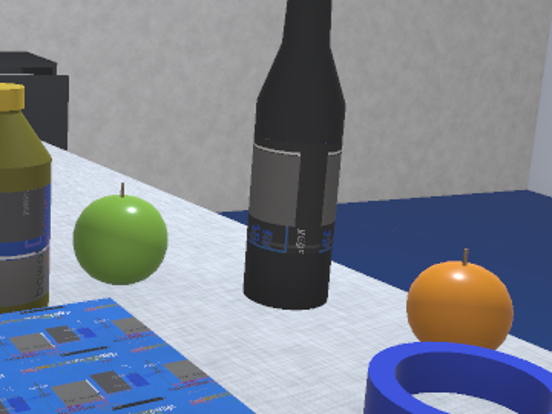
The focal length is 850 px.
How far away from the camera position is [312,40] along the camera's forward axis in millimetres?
556

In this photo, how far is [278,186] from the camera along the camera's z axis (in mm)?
568

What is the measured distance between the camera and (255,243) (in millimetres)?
588

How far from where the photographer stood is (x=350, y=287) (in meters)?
0.644

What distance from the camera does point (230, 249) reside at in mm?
707

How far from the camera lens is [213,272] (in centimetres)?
64.8

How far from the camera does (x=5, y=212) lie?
19.32 inches

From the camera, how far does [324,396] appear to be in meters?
0.472
